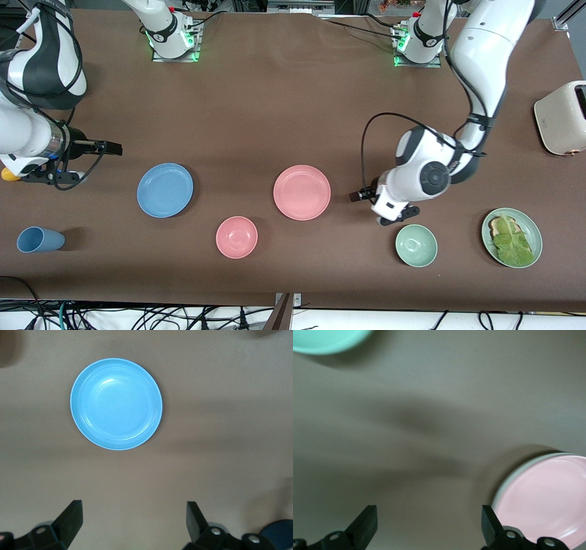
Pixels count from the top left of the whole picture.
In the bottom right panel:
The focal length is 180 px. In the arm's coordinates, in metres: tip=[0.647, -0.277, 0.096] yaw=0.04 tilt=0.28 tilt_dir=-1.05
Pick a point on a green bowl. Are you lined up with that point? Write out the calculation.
Green bowl: pixel (324, 338)
Where the gripper would land: (424, 459)
Gap right in the picture ≈ -0.100 m
Gap up in the picture ≈ 0.157 m
Picture right, in the arm's axes = (cos(yaw), sin(yaw)) = (cos(0.04), sin(0.04)) = (0.999, 0.040)
Picture up, in the arm's axes = (-sin(yaw), cos(yaw)) = (-0.040, 0.999)
Move = gap right × picture right + gap up × picture up = -0.100 × (0.999, 0.040) + 0.157 × (-0.040, 0.999) = (-0.106, 0.153) m
Target = tip + move = (0.647, -0.277) + (-0.106, 0.153) = (0.541, -0.124) m
Length of the move = √((-0.106)² + 0.153²) = 0.186 m
Lined up (within 0.02 m)? 0.186 ≥ 0.02, so no
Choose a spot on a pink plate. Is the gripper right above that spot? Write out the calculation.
Pink plate: pixel (547, 502)
Where the gripper would land: (424, 459)
Gap right in the picture ≈ 0.219 m
Gap up in the picture ≈ -0.100 m
Picture right, in the arm's axes = (cos(yaw), sin(yaw)) = (cos(0.04), sin(0.04)) = (0.999, 0.040)
Picture up, in the arm's axes = (-sin(yaw), cos(yaw)) = (-0.040, 0.999)
Move = gap right × picture right + gap up × picture up = 0.219 × (0.999, 0.040) + (-0.100) × (-0.040, 0.999) = (0.223, -0.091) m
Target = tip + move = (0.647, -0.277) + (0.223, -0.091) = (0.870, -0.368) m
Length of the move = √(0.223² + (-0.091)²) = 0.241 m
Lined up (within 0.02 m)? 0.241 ≥ 0.02, so no
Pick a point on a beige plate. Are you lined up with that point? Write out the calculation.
Beige plate: pixel (507, 483)
Where the gripper would land: (424, 459)
Gap right in the picture ≈ 0.131 m
Gap up in the picture ≈ -0.046 m
Picture right, in the arm's axes = (cos(yaw), sin(yaw)) = (cos(0.04), sin(0.04)) = (0.999, 0.040)
Picture up, in the arm's axes = (-sin(yaw), cos(yaw)) = (-0.040, 0.999)
Move = gap right × picture right + gap up × picture up = 0.131 × (0.999, 0.040) + (-0.046) × (-0.040, 0.999) = (0.133, -0.041) m
Target = tip + move = (0.647, -0.277) + (0.133, -0.041) = (0.780, -0.318) m
Length of the move = √(0.133² + (-0.041)²) = 0.139 m
Lined up (within 0.02 m)? 0.139 ≥ 0.02, so no
